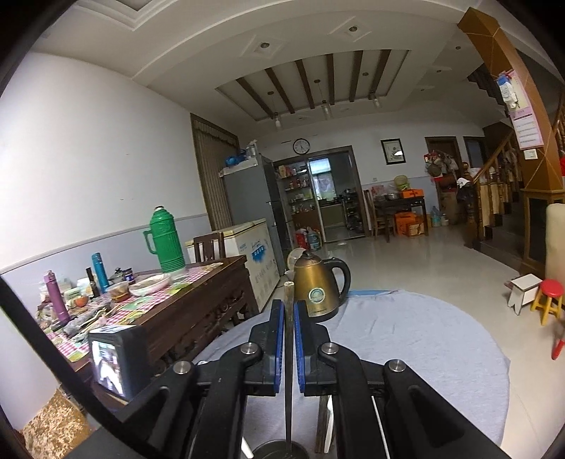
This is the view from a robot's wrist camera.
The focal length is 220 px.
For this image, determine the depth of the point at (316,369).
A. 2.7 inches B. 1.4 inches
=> A. 2.7 inches
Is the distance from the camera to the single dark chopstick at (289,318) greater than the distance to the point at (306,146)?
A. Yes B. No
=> B. No
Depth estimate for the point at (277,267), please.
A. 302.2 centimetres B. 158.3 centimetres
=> A. 302.2 centimetres
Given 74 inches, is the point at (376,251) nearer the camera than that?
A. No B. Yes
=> A. No
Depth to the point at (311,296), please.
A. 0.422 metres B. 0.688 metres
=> B. 0.688 metres
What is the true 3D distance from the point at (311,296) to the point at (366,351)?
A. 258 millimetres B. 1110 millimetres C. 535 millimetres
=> A. 258 millimetres
